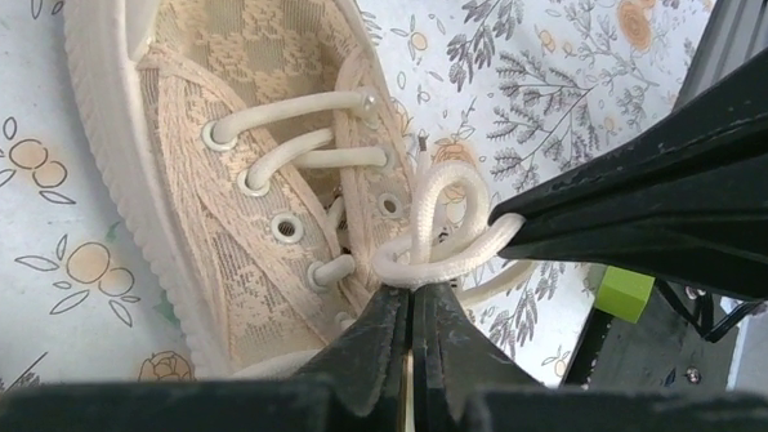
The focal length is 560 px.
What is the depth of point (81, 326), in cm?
16.6
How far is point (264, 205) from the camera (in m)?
0.148
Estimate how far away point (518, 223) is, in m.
0.138
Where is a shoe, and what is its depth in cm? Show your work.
Pixel: (224, 47)
Opposite edges: (102, 171), (381, 70)
Apparent size = √((381 − 102)² + (171 − 70)²) = 297 px
True size ≈ 9.2 cm
Depth = focal length × true size / apparent size = 560 × 9.2 / 297 = 17.3 cm
